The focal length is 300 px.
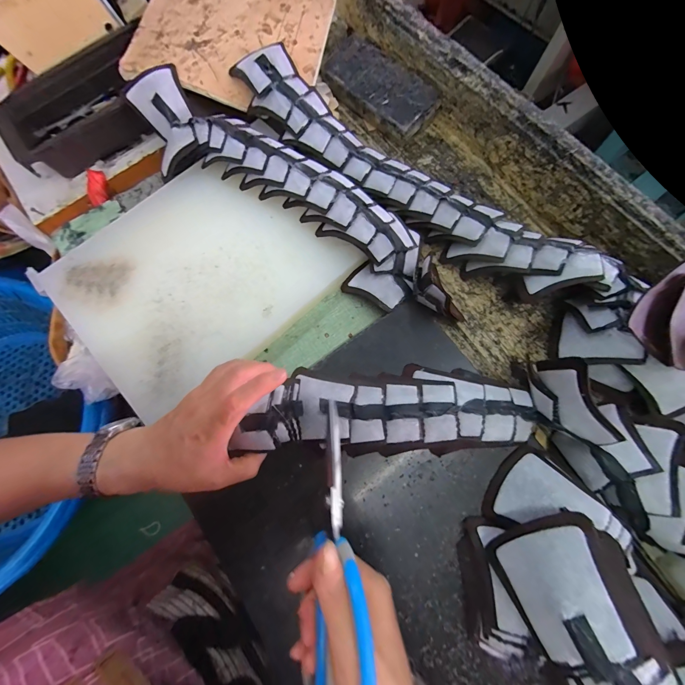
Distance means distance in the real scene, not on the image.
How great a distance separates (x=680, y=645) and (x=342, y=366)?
1.000 ft

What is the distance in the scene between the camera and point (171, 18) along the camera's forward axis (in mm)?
416

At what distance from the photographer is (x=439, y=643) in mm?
255

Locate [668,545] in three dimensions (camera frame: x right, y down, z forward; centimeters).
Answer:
(26.9, 16.8, 25.1)

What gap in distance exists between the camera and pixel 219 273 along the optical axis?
359 mm

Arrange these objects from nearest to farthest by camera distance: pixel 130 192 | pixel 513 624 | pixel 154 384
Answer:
pixel 513 624 < pixel 154 384 < pixel 130 192

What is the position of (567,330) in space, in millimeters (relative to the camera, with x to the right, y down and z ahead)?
(246, -13, 332)

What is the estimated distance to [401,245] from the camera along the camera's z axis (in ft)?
1.086

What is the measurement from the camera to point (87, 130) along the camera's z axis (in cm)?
39.6

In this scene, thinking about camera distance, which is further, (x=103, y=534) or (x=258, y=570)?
(x=103, y=534)

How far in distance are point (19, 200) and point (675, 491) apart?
0.811 m

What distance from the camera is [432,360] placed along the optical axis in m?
0.318

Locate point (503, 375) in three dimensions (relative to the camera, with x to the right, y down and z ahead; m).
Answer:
(0.182, 0.037, 0.345)

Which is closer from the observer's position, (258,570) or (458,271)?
(258,570)

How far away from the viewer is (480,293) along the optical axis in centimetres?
37.4

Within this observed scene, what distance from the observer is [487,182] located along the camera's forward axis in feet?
1.357

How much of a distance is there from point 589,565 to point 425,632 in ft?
0.486

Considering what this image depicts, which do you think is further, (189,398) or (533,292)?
(533,292)

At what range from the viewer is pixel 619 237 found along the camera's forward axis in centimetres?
33.6

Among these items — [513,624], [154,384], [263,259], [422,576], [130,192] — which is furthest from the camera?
[130,192]

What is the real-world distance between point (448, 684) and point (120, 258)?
1.750ft

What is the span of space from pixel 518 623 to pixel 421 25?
2.078ft

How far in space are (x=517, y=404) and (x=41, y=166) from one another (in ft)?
2.215
